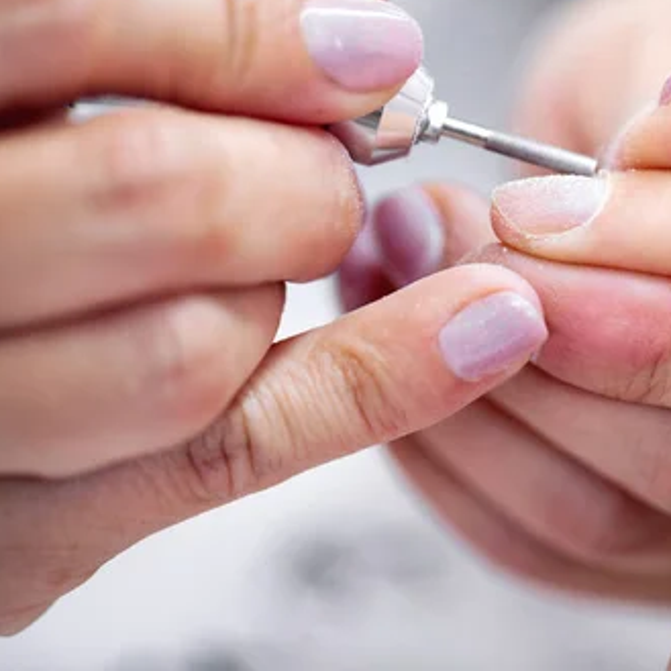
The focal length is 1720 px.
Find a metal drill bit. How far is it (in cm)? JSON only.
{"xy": [521, 147], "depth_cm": 23.3}
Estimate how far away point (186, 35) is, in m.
0.197
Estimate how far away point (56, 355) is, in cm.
20.1
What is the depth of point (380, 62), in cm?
20.8
